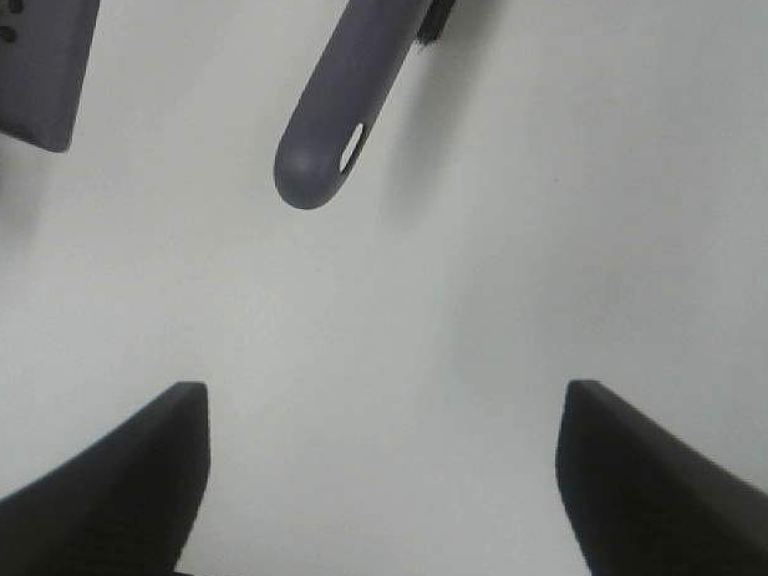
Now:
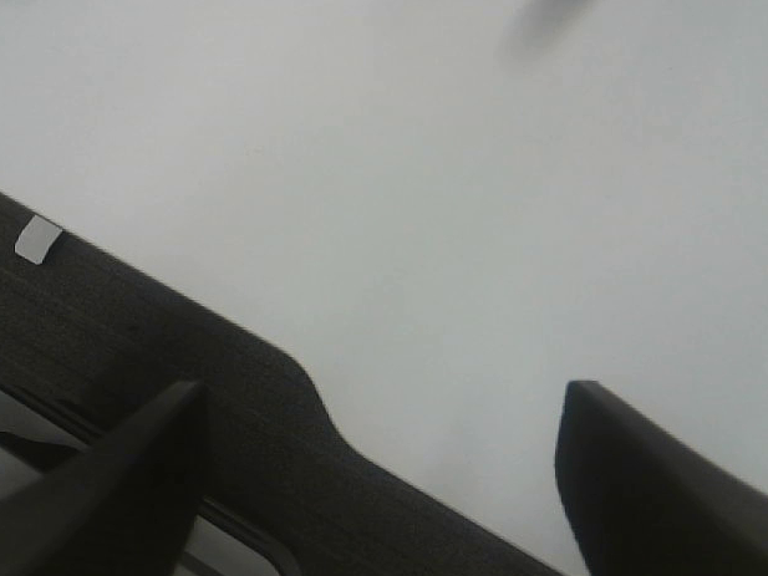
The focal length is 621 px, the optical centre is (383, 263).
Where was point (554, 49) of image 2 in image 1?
[438, 209]
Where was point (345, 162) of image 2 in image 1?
[275, 402]
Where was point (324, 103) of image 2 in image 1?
[234, 347]
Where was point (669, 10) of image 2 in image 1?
[542, 122]
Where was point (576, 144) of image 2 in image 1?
[487, 310]
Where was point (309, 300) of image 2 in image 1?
[289, 549]
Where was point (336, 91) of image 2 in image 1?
[241, 329]
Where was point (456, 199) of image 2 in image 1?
[391, 405]
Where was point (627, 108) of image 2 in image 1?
[527, 253]
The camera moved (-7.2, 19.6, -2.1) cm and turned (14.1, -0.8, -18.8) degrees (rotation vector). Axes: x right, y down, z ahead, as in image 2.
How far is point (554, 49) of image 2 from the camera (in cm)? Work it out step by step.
In image 1: (438, 209)
Lens distortion: small
Corrected for the turn = (438, 209) rotated by (-14.1, 0.8, 18.8) degrees = (437, 383)
Parallax in y = 383 - 49 = 334 px
Pixels from centre = 383 - 263 = 120 px
Depth = (focal length · move down - pixels from centre · move ahead) / parallax = (621 · 19.6 - 120 · (-2.1)) / 334 = (12171.6 - (-252)) / 334 = 12423.6 / 334 = 37.2 cm
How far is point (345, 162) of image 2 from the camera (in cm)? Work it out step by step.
In image 1: (275, 402)
Lens distortion: small
Corrected for the turn = (275, 402) rotated by (-14.1, 0.8, 18.8) degrees = (207, 526)
Parallax in y = 526 - 162 = 364 px
Pixels from centre = 526 - 263 = 263 px
Depth = (focal length · move down - pixels from centre · move ahead) / parallax = (621 · 19.6 - 263 · (-2.1)) / 364 = (12171.6 - (-552.3)) / 364 = 12723.9 / 364 = 35.0 cm
